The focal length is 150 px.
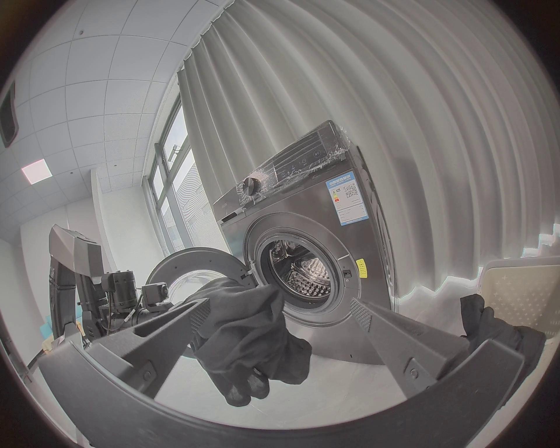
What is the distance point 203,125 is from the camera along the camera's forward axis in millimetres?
1098

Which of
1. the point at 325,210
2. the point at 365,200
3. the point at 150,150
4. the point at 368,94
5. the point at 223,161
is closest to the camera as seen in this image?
the point at 365,200

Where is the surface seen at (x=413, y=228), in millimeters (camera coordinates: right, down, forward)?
(656, 25, 599)

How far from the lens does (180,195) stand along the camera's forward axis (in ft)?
7.669

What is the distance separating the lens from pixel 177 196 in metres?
2.406

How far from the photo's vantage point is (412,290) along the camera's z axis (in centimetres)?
62.3

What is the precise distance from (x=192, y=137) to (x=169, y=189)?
1.730 metres

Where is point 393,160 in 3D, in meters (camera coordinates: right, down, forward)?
(0.525, -0.293, 0.574)

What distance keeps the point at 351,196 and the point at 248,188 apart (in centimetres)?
30.2

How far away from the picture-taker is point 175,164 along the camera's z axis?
208.3 cm

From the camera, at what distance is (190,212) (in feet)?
7.460

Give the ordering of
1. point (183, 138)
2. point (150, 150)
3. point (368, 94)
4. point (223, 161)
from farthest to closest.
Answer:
point (150, 150) > point (183, 138) > point (223, 161) > point (368, 94)

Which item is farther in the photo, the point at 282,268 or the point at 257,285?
the point at 282,268

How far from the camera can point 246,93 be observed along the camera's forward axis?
85.2 cm

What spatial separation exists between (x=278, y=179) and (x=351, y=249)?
0.847 ft

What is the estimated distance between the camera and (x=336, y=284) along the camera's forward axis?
0.401 metres

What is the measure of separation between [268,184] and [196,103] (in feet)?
4.715

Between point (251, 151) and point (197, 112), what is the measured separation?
0.801 metres

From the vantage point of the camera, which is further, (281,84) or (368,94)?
(281,84)

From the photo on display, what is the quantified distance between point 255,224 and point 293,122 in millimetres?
685

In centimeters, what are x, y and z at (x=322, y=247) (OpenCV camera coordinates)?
(11.4, 6.5, 40.3)

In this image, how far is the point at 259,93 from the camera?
0.807 metres

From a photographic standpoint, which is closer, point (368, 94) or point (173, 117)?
point (368, 94)
